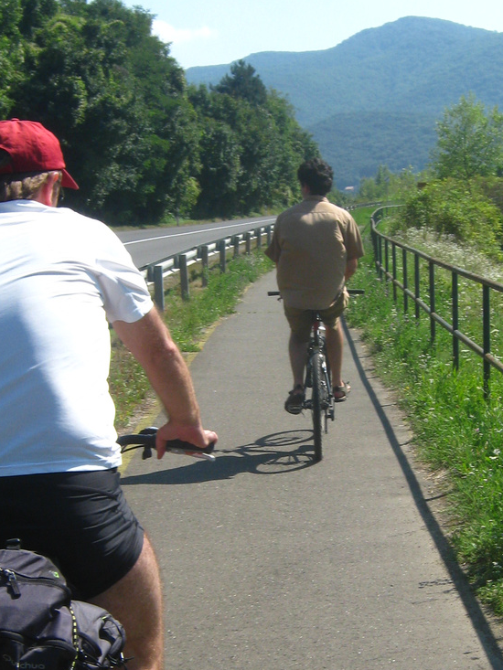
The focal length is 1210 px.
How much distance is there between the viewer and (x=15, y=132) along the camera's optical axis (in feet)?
9.81

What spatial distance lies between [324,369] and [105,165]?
58.4 meters

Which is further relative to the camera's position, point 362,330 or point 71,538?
point 362,330

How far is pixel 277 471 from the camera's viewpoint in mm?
8478

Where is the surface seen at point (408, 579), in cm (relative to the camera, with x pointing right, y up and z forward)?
(77, -120, 585)

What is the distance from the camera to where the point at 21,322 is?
8.66ft

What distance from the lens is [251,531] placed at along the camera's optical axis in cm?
689

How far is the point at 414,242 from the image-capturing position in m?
28.3

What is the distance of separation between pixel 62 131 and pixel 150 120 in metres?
15.2

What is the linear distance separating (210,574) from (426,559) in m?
1.12

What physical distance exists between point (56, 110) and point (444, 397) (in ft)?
184

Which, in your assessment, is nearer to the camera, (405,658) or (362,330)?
(405,658)

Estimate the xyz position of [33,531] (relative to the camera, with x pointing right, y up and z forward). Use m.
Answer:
(-0.46, -0.42, 2.57)

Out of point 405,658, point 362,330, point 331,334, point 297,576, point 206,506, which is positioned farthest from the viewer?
point 362,330

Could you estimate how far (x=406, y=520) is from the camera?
22.9ft

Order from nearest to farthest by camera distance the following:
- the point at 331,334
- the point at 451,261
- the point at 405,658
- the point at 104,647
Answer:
the point at 104,647, the point at 405,658, the point at 331,334, the point at 451,261

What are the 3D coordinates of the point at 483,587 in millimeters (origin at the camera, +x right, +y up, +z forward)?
(1097, -1193, 5631)

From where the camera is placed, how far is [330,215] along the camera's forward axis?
9274 millimetres

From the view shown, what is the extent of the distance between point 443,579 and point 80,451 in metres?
3.60

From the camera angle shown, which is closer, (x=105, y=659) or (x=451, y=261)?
(x=105, y=659)

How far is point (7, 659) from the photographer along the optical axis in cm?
223

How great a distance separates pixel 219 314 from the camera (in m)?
19.1

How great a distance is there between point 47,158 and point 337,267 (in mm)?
6365
